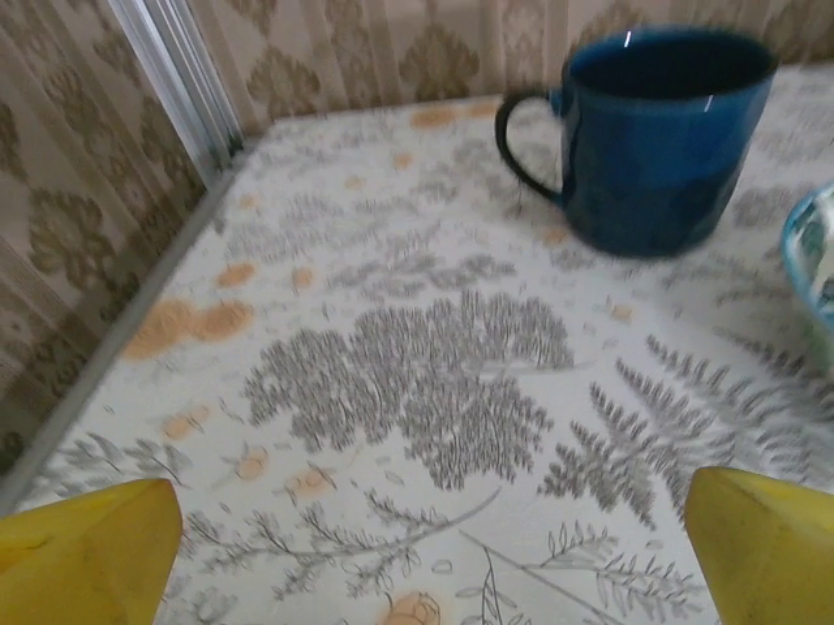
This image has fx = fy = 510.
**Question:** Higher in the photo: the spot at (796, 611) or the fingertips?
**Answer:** the fingertips

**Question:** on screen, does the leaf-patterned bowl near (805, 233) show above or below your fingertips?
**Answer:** above

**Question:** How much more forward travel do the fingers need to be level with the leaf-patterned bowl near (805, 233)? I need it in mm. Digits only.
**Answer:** 116

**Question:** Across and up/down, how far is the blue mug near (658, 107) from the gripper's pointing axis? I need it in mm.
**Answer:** 91 to the right, 58 up

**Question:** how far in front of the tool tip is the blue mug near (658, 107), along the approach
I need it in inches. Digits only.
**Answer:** 5.7

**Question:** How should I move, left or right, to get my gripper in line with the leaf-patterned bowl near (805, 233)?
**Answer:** right

